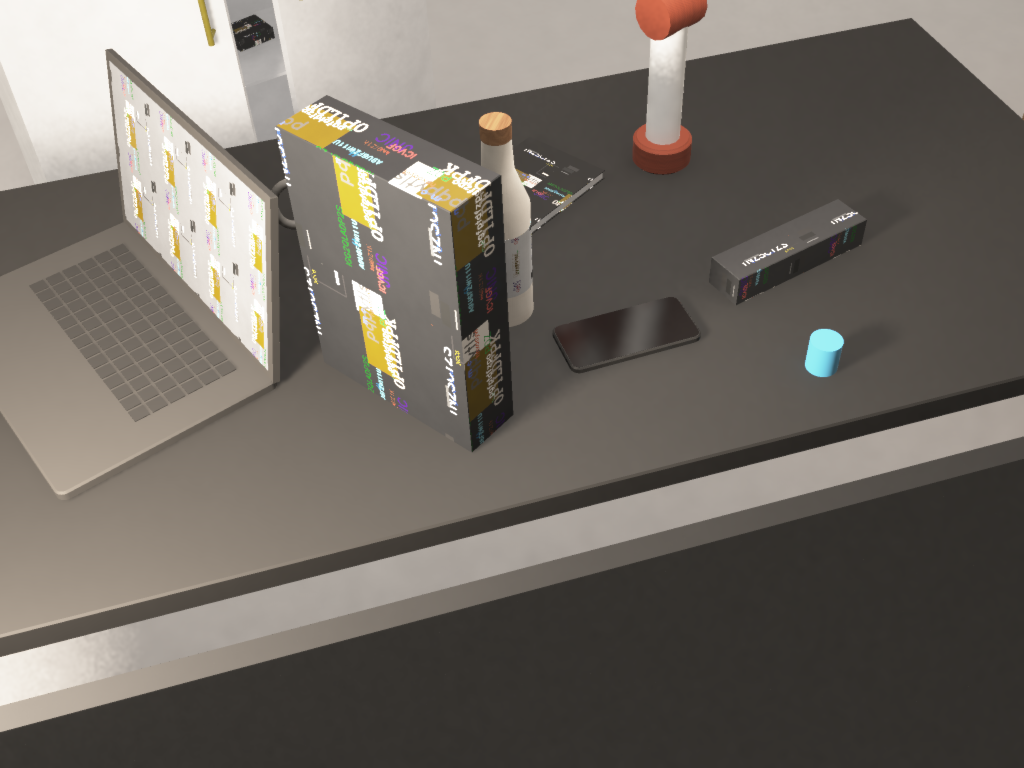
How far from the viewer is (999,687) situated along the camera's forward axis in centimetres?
119.8

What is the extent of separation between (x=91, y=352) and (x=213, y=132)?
1061 mm

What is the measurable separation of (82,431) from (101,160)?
1.232 m

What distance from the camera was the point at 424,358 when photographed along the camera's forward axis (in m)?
1.059

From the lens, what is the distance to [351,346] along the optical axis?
3.732ft

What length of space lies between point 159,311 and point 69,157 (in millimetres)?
1118

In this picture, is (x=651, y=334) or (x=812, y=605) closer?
(x=812, y=605)

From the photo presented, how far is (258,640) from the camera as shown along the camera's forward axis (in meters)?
0.813

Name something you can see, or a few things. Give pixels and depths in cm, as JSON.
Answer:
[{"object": "cylinder", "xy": [824, 352], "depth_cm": 113.5}, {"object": "phone", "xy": [625, 334], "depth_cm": 119.9}]

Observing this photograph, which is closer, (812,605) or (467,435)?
(812,605)

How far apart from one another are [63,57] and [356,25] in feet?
1.833

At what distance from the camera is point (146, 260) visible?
130.4cm

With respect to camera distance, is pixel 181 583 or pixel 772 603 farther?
pixel 181 583

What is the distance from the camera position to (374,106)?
2.459 m

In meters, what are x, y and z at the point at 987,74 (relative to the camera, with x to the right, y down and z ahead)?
(1.161, -0.756, 2.868)

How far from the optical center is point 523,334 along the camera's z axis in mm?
1216

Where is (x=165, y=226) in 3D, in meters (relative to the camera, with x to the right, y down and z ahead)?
(-0.370, -0.168, 1.255)

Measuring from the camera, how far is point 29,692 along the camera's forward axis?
176.7cm
